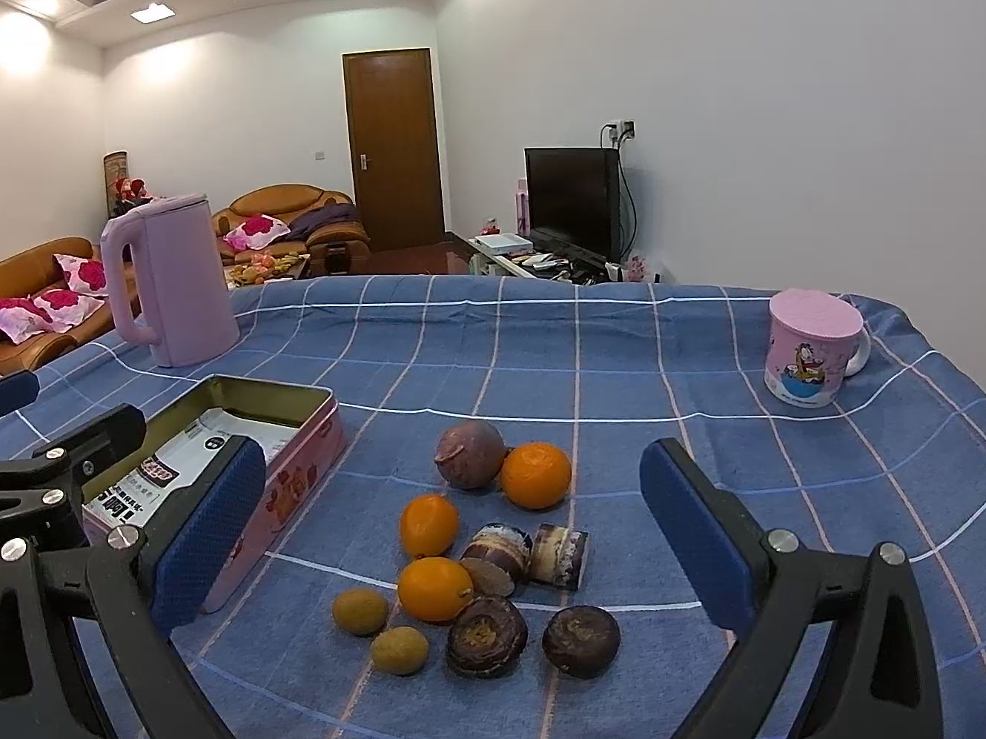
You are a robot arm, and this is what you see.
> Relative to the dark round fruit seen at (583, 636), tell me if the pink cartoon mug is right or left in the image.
right
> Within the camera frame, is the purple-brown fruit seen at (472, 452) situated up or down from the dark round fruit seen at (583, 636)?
up
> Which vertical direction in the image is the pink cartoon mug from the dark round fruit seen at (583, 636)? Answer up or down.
up
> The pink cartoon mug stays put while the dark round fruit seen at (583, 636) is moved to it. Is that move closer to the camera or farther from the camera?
farther
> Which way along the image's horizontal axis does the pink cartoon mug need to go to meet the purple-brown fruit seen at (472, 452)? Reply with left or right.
left
